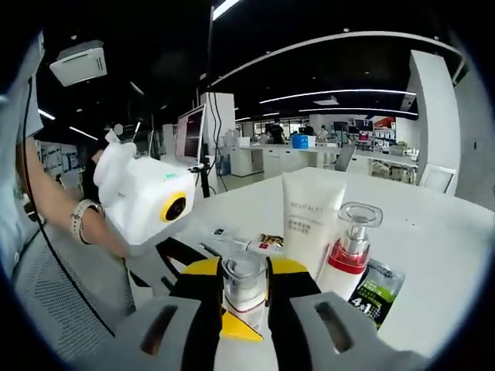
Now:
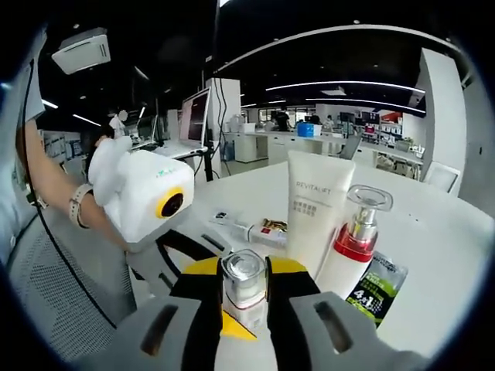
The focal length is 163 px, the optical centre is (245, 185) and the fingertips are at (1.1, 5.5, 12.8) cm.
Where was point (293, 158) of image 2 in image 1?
[287, 179]
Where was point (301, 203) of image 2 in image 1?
[295, 222]
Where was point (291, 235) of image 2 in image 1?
[288, 251]
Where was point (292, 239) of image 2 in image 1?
[288, 255]
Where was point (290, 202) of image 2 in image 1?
[285, 220]
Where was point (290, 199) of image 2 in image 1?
[285, 217]
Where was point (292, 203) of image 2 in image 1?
[287, 222]
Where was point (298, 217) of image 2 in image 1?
[294, 235]
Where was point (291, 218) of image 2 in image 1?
[286, 236]
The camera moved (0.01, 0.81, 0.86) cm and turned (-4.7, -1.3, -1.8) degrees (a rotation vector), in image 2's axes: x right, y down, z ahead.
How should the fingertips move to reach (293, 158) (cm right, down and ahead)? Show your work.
In image 1: (287, 179)
Lens distortion: too large to triangulate
Estimated depth ~ 13.6 cm
Right of the camera = (x - centre x) * depth / focal length = (293 - 245) * 13.6 / 163 = 4.0 cm
Down from the camera = (y - centre y) * depth / focal length = (158 - 185) * 13.6 / 163 = -2.3 cm
From the fingertips = (right, down, depth) - fingertips = (4.0, -2.3, 13.6) - (1.1, 5.5, 12.8) = (2.9, -7.8, 0.8) cm
Between the fingers? no
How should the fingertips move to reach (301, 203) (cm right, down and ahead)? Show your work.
In image 1: (295, 222)
Lens distortion: small
Corrected for the turn = (295, 222) rotated by (4.7, 1.3, 1.8) degrees = (297, 210)
Disparity in y = 210 - 203 = 7 px, too small to triangulate
Estimated depth ~ 13.6 cm
Right of the camera ~ 4.8 cm
Down from the camera ~ 1.6 cm
From the fingertips = (right, down, depth) - fingertips = (4.8, 1.6, 13.6) - (1.1, 5.5, 12.8) = (3.7, -3.9, 0.8) cm
Between the fingers? no
